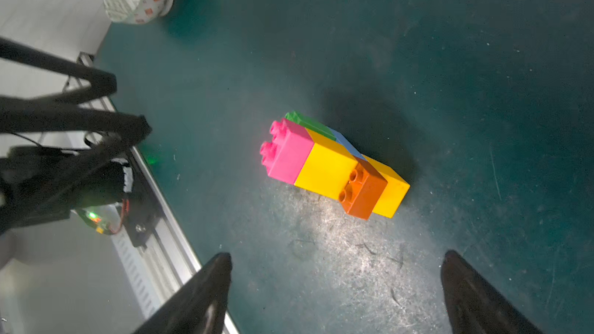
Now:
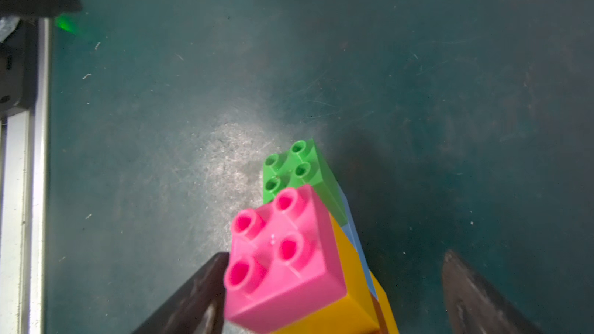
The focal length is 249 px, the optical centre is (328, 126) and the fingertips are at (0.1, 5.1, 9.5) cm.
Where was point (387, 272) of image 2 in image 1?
[385, 154]
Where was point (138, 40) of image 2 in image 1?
[192, 138]
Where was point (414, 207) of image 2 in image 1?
[380, 109]
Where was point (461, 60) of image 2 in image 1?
[358, 9]
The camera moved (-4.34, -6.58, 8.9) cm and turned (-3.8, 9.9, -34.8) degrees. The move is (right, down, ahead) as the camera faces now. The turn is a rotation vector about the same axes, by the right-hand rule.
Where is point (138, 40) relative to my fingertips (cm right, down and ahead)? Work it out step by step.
Same point in image 1: (192, 138)
Lens distortion: small, but non-square pixels can throw off triangulation
Estimated depth ≈ 23.6 cm
Right of the camera ≈ -18.1 cm
Down from the camera ≈ -7.6 cm
From the fingertips = (right, down, depth) - fingertips = (-18.1, -7.6, 23.6) - (0.1, 5.1, 9.5) = (-18.2, -12.7, 14.1) cm
Between the fingers? no
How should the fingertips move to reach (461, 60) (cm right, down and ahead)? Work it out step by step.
Same point in image 1: (358, 9)
Lens distortion: small, but non-square pixels can throw off triangulation
Estimated depth ≈ 19.0 cm
Right of the camera ≈ 10.1 cm
Down from the camera ≈ -4.7 cm
From the fingertips = (right, down, depth) - fingertips = (10.1, -4.7, 19.0) - (0.1, 5.1, 9.5) = (10.0, -9.8, 9.5) cm
Between the fingers? no
